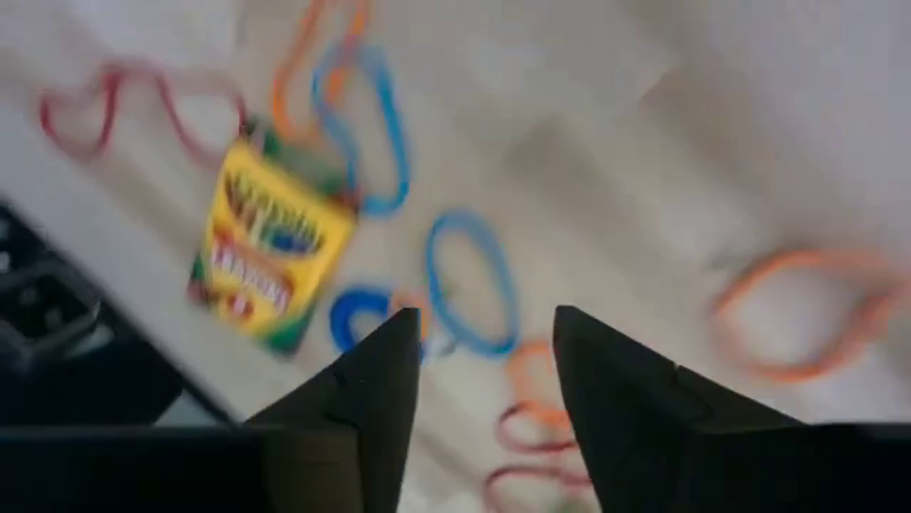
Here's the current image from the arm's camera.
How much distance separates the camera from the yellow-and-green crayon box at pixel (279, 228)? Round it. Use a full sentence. The distance from the camera to the yellow-and-green crayon box at pixel (279, 228) is 23 centimeters.
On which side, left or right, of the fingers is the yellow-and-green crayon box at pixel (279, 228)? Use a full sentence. From the hand's current position, the yellow-and-green crayon box at pixel (279, 228) is to the left.
